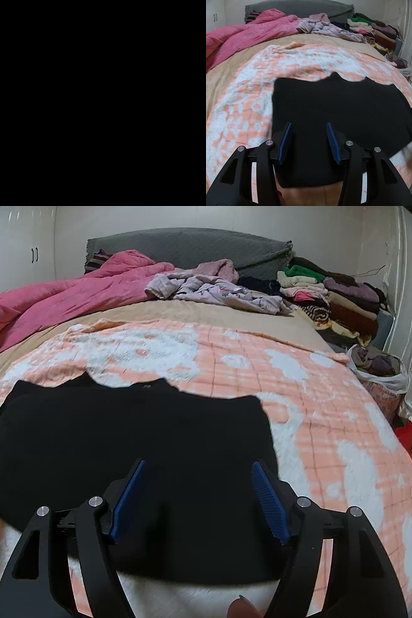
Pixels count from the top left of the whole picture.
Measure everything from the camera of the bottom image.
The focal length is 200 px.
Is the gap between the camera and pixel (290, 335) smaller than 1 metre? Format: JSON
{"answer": true}
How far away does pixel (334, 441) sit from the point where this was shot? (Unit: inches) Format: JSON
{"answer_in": 9.8}
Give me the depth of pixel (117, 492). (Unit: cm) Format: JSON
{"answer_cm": 7.9}
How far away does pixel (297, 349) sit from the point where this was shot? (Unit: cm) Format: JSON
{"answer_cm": 50.8}
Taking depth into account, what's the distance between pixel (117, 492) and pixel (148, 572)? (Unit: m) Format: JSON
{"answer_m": 0.090}
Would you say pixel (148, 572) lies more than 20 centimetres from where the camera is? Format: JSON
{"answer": false}
